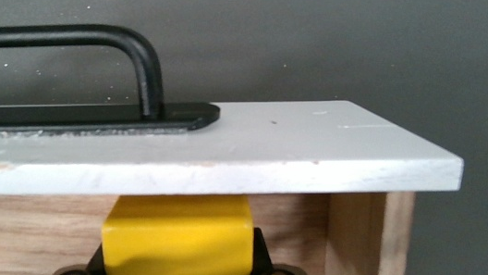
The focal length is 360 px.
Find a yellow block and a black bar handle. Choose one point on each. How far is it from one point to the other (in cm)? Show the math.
Yellow block: at (176, 250), depth ≈ 11.7 cm
Black bar handle: at (123, 39), depth ≈ 11.6 cm
Difference in the image plane ≈ 7.1 cm
Depth difference = 11.7 − 11.6 = 0.1 cm
Straight-line distance = √(difference in the image plane² + depth difference²) = √(7.1² + 0.1²) = 7.1 cm
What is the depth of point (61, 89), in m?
0.27
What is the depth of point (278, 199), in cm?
16.8
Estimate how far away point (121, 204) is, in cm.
12.8
